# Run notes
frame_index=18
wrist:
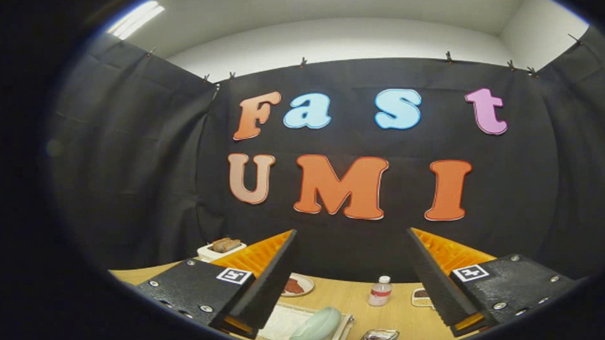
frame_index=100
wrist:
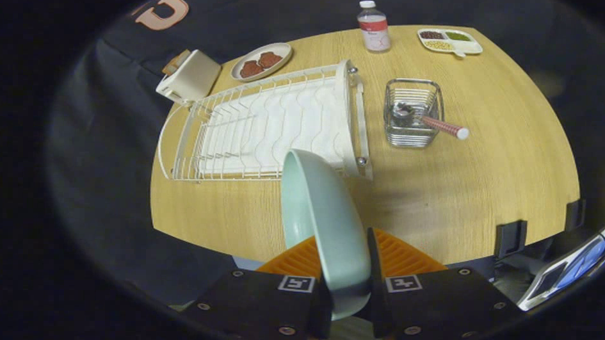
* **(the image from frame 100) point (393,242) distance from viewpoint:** 4.4 in
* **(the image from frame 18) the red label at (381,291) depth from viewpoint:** 21.0 in
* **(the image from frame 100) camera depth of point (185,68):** 18.7 in
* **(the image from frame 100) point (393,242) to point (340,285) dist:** 1.9 in
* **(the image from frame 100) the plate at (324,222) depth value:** 3.9 in
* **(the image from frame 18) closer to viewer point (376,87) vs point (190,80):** point (376,87)
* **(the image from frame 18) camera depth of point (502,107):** 22.0 in
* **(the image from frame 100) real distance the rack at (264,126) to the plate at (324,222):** 15.2 in
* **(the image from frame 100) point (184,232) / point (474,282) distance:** 22.7 in
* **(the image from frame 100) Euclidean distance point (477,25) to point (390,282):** 30.7 in
